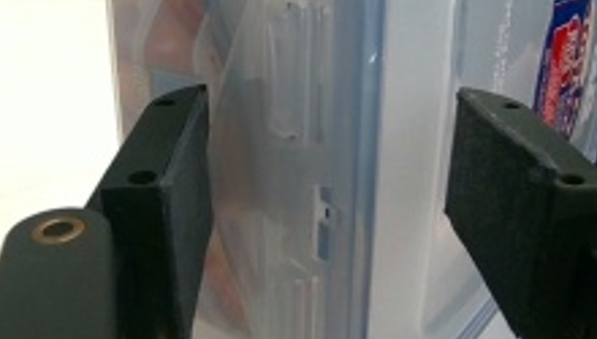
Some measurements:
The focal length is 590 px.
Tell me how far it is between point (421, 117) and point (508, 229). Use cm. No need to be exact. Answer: 5 cm
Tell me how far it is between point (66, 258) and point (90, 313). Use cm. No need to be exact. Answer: 1 cm
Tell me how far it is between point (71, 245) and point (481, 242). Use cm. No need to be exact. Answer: 7 cm
